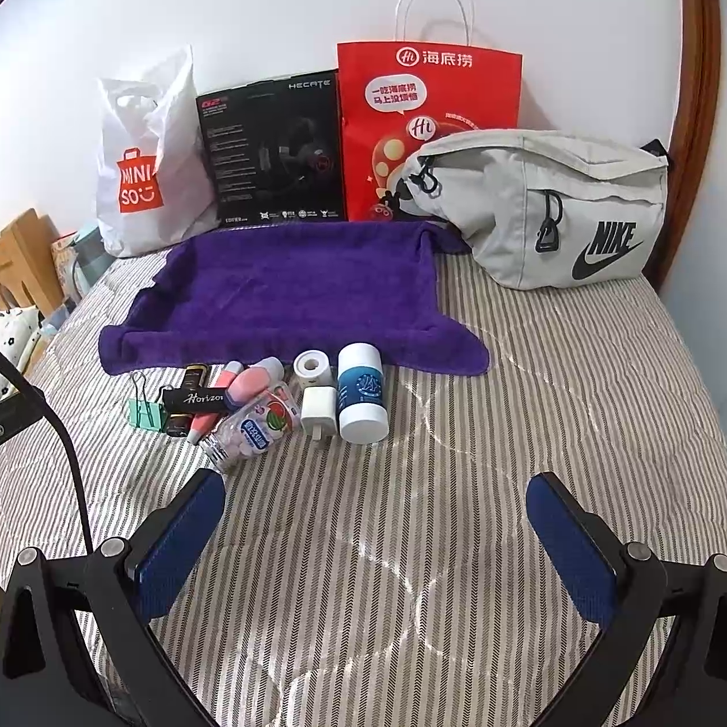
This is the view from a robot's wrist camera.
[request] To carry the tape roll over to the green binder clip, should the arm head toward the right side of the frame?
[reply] No.
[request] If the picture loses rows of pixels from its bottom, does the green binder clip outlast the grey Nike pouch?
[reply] No.
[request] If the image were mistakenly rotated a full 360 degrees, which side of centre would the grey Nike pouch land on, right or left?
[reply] Right.
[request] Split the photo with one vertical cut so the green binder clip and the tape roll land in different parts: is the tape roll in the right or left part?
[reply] Right.
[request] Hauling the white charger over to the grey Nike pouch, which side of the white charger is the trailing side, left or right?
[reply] Left.
